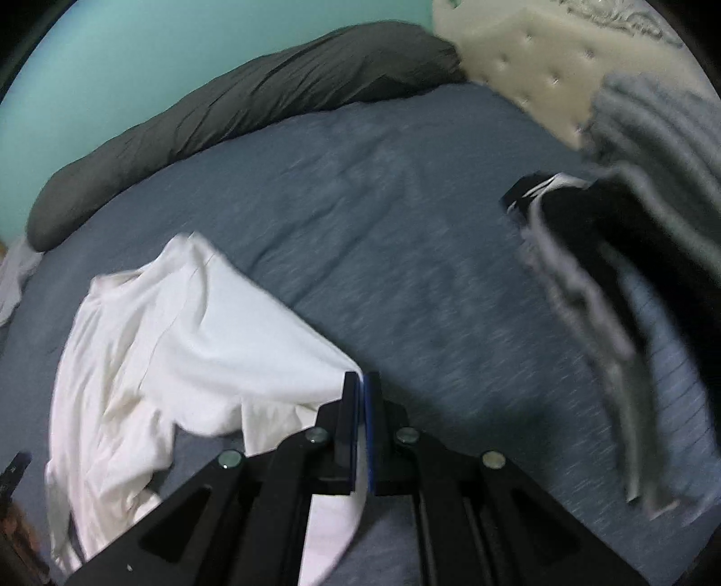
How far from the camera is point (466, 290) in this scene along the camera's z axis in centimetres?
27.6

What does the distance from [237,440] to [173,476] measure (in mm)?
90

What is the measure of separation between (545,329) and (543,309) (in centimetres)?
2.5

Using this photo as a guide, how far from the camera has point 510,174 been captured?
376 millimetres

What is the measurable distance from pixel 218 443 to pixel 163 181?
0.74m

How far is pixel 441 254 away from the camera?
306 mm

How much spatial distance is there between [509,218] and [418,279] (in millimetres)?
168

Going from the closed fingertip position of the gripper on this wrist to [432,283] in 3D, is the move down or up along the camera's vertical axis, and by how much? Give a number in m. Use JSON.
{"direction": "up", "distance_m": 0.064}

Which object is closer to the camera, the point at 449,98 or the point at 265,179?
the point at 265,179

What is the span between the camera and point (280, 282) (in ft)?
1.04

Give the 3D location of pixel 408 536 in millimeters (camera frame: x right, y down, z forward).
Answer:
(37, 169, 155)

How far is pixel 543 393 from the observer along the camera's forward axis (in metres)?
0.19

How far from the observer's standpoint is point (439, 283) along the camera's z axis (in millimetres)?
286

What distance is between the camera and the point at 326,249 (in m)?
0.34

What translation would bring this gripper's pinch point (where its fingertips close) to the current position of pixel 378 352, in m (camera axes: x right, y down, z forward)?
(0.016, 0.003, 0.125)

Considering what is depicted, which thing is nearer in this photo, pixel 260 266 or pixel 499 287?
pixel 499 287

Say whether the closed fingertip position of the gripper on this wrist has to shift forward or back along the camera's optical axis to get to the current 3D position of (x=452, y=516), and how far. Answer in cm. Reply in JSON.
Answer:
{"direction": "back", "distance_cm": 7.8}

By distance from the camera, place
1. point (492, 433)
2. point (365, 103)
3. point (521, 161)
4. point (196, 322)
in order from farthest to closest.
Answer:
point (365, 103) → point (521, 161) → point (196, 322) → point (492, 433)

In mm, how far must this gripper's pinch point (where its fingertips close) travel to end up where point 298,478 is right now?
66

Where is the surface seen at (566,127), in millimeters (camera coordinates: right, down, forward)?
(486, -429, 409)

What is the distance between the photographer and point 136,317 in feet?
0.96

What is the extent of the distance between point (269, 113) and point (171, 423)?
79.2 centimetres

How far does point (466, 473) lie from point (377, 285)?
0.24 m

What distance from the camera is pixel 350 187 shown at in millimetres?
401

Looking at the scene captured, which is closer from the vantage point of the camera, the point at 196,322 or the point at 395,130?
the point at 196,322

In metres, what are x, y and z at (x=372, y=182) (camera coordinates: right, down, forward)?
(0.021, -0.197, 0.400)

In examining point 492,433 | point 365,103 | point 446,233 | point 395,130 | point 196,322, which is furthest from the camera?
point 365,103
